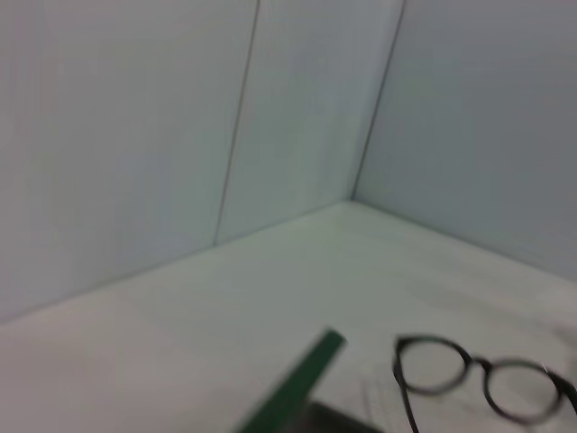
- How far does the camera sit from the spot at column 441, row 36?
- About 85.3 cm.
- 90 cm: is the spot at column 95, row 189 farther than that from the camera?
- No.
- what is distance of the spot at column 352, row 14 to the camera
- About 74.3 cm.
- Guess how far the spot at column 186, row 345 is from the lens.
- About 47.4 cm.
- Where along the depth axis is the spot at column 288, row 264, counting from the camera?
- About 67.5 cm.
- Report the point-to-point distance between the spot at column 186, row 345 and the spot at column 352, row 14.
- About 50.0 cm.
